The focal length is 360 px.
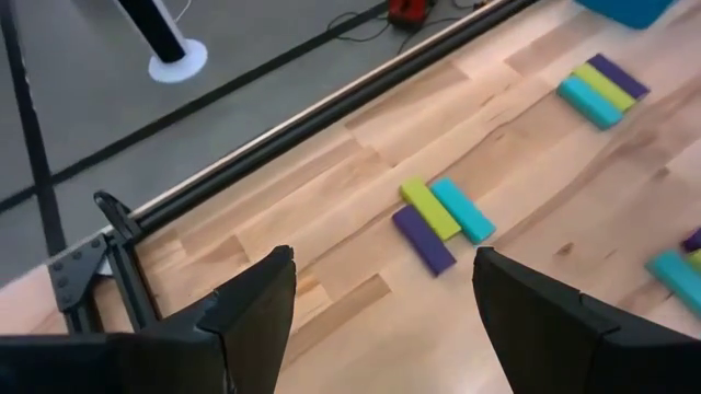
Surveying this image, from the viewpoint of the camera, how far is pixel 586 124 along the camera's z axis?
41.2 cm

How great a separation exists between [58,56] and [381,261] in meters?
2.40

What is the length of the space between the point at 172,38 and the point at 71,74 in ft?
2.06

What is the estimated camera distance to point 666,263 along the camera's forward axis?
0.32 meters

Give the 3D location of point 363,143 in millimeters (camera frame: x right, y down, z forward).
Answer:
(11, -68, 429)

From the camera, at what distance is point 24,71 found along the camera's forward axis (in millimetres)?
1872

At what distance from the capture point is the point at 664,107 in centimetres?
41.1

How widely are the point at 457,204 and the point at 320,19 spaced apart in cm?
176.0

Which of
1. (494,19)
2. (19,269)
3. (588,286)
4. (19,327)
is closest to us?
(588,286)

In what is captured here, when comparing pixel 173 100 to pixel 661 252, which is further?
pixel 173 100

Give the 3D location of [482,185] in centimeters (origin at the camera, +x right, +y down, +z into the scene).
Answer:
(14.2, -1.7, 38.9)

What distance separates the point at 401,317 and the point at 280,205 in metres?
0.18

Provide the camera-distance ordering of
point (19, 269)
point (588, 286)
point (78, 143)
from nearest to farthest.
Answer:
point (588, 286)
point (19, 269)
point (78, 143)

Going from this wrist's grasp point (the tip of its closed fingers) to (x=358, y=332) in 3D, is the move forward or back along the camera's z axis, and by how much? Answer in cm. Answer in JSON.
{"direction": "forward", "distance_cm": 22.5}

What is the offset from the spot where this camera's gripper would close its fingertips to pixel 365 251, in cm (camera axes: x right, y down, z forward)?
(0.2, 3.3, 26.0)

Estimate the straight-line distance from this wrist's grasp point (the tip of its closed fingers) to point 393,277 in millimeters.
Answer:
253

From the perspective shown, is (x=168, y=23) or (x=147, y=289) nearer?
(x=147, y=289)

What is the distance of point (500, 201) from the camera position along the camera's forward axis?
1.242 feet

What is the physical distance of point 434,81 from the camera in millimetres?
461

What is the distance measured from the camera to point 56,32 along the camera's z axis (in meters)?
2.00

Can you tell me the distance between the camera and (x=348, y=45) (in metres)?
1.72

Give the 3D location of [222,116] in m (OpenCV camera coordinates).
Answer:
(-0.590, -0.379, 1.597)

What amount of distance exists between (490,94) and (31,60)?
2490 mm

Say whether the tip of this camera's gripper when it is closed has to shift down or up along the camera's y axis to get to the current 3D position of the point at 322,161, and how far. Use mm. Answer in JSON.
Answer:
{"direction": "up", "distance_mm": 66}

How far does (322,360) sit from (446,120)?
0.30 meters

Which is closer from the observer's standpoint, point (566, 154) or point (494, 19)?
point (566, 154)

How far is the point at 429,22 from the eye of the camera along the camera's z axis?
1.73 meters
